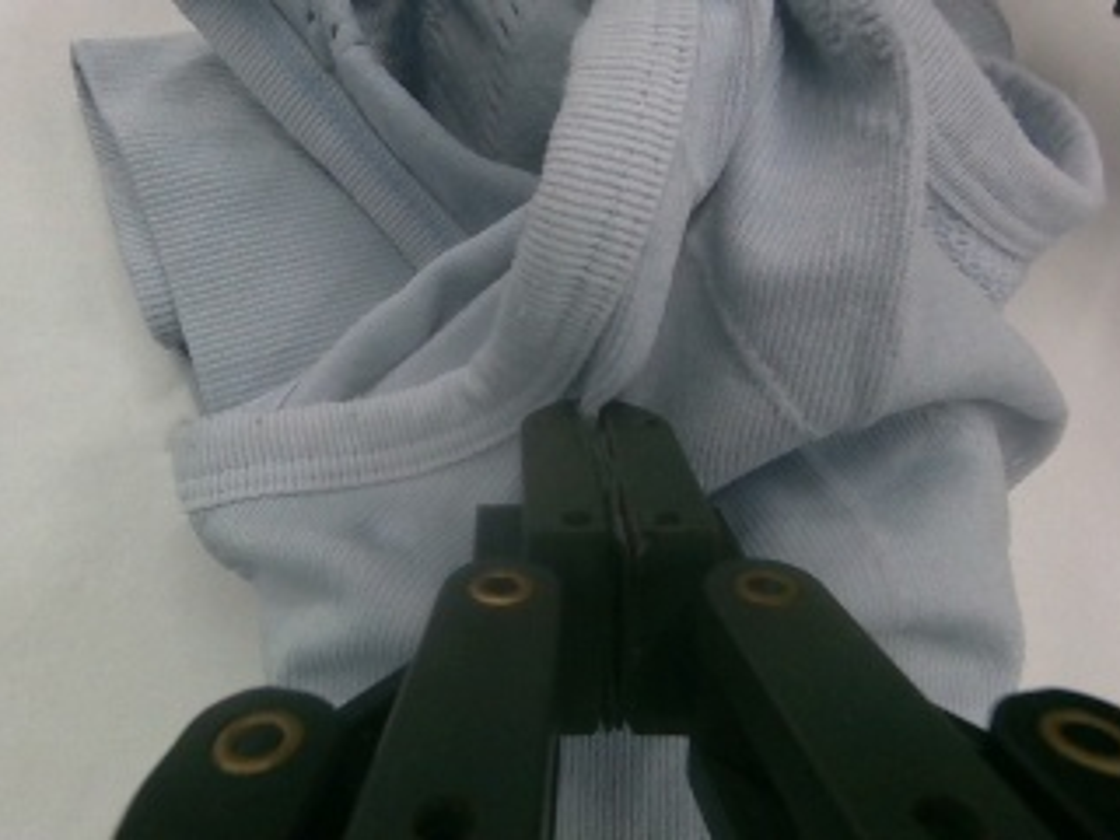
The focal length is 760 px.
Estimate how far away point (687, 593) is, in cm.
7.7
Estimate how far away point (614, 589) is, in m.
0.081
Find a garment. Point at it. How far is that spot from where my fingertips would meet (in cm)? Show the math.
Where the fingertips would meet: at (579, 470), depth ≈ 11.4 cm
Garment: at (698, 208), depth ≈ 10.3 cm
Forward = object depth - fingertip depth = 10.3 - 11.4 = -1.1 cm
Right of the fingertips ≈ 1.5 cm
Down from the fingertips ≈ -3.6 cm
Total distance = √(forward² + right² + down²) = √((-1.1)² + 1.5² + (-3.6)²) = 4.1 cm
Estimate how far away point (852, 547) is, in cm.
10.5
